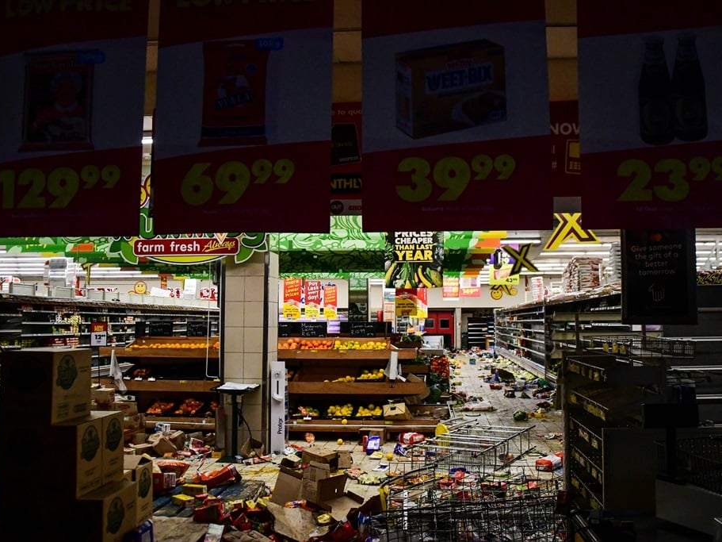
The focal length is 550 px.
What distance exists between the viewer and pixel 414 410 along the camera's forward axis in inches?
384

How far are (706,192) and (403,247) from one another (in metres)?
8.22

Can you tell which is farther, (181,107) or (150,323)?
(150,323)

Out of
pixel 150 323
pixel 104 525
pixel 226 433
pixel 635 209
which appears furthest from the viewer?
pixel 150 323

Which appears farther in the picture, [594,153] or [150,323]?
[150,323]

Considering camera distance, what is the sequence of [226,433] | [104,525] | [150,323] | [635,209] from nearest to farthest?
[635,209] < [104,525] < [226,433] < [150,323]

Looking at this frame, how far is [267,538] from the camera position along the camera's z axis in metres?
4.59

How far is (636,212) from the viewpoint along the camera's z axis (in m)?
2.38

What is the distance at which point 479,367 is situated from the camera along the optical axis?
22.9 meters

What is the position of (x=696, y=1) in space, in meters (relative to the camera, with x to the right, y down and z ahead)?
(1.54, -1.24, 2.50)

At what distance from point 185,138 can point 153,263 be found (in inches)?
480

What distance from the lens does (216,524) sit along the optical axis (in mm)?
4877

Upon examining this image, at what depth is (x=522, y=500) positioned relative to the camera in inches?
135

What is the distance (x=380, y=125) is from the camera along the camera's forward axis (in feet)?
8.30

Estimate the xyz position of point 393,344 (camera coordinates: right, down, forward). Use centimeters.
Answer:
(66, 149, 1114)

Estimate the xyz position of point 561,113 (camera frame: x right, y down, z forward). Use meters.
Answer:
(1.29, -1.01, 3.52)

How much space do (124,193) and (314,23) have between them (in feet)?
3.98

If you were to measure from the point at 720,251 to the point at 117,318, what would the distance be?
21.0m

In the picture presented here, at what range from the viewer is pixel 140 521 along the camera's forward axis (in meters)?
3.63

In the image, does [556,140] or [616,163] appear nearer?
[616,163]

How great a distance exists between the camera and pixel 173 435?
8520 millimetres

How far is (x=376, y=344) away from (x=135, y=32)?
26.9 feet

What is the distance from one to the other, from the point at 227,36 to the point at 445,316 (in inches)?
1292
